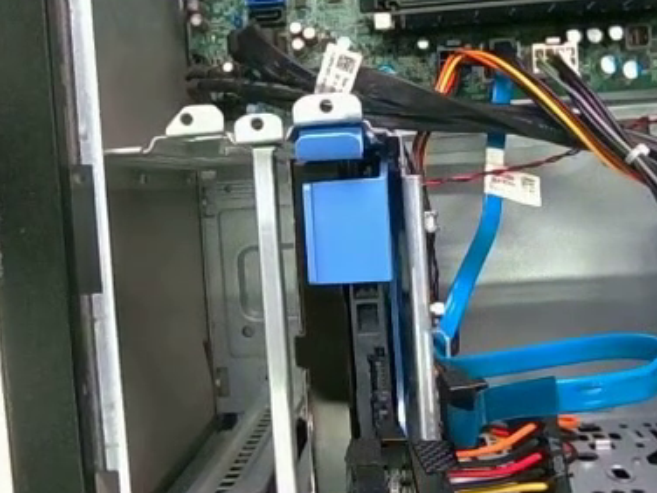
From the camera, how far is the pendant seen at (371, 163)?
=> Not in this picture.
